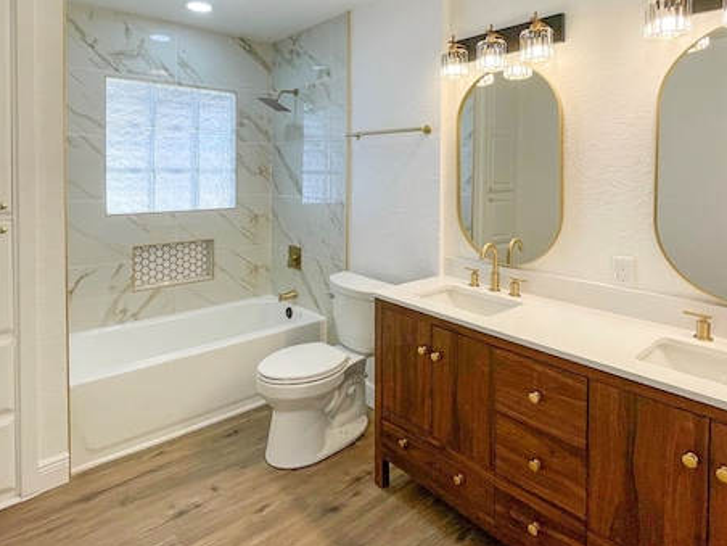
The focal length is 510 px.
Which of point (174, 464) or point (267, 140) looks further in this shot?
point (267, 140)

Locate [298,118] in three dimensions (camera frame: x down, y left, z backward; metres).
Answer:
(-1.07, 0.45, -3.44)

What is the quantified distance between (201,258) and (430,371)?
6.97 feet

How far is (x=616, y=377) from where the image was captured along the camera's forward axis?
145 centimetres

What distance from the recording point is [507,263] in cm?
231

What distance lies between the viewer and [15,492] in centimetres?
213

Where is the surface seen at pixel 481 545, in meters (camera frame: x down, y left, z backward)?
(1.01, -0.44, -1.99)

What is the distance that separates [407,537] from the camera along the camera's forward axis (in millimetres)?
2017

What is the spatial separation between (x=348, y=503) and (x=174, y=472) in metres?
0.83

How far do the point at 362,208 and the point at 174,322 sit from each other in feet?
4.88

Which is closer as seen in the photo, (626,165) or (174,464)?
(626,165)

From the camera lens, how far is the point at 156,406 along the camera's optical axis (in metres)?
2.60

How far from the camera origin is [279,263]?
3771 mm

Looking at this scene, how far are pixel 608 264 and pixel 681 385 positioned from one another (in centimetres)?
75

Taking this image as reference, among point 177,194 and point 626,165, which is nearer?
point 626,165

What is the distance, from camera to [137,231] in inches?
125

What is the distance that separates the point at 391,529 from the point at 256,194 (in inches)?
97.1

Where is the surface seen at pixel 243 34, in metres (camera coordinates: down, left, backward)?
(-1.65, 0.83, -3.40)

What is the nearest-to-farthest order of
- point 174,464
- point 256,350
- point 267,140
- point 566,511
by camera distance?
point 566,511 < point 174,464 < point 256,350 < point 267,140

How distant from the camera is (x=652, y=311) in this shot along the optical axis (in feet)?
6.09

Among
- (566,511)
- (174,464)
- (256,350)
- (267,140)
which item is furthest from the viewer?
(267,140)

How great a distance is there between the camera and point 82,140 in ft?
9.51

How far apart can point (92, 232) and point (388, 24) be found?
6.94ft
